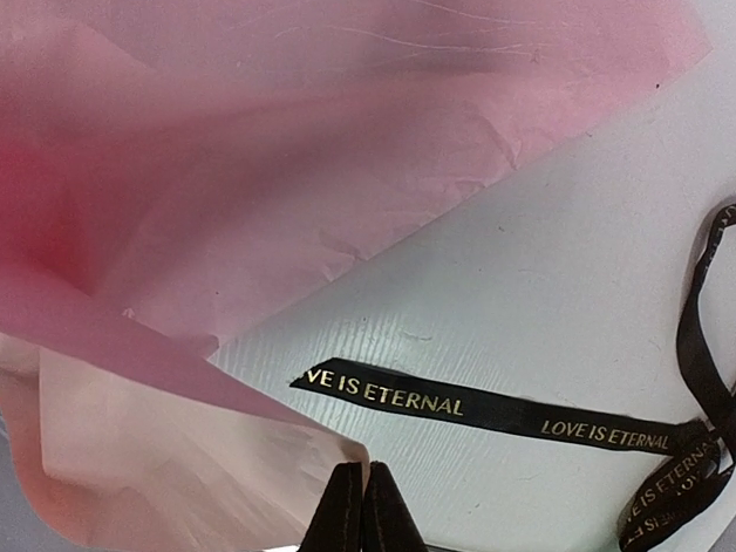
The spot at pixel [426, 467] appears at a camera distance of 238 millimeters.
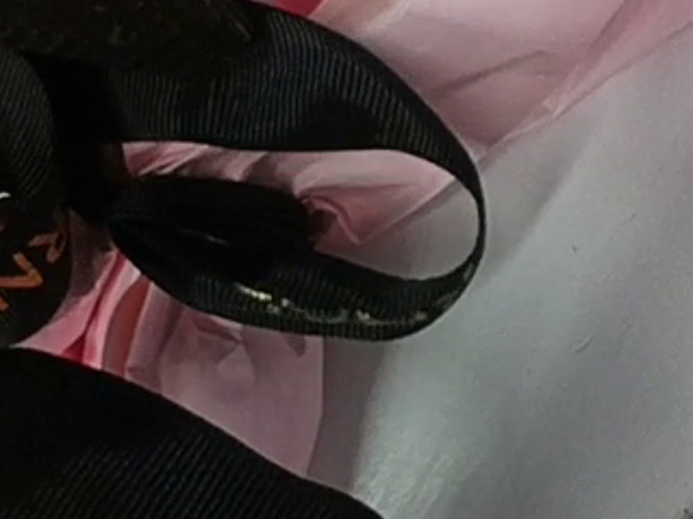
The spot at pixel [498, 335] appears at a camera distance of 162 millimeters.
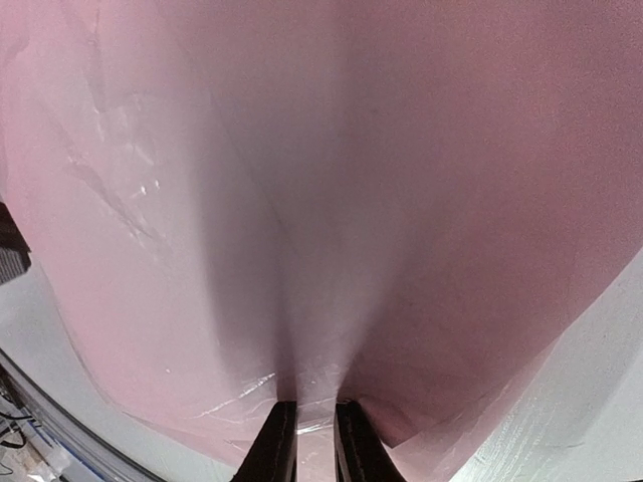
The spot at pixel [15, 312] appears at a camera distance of 196 millimeters.
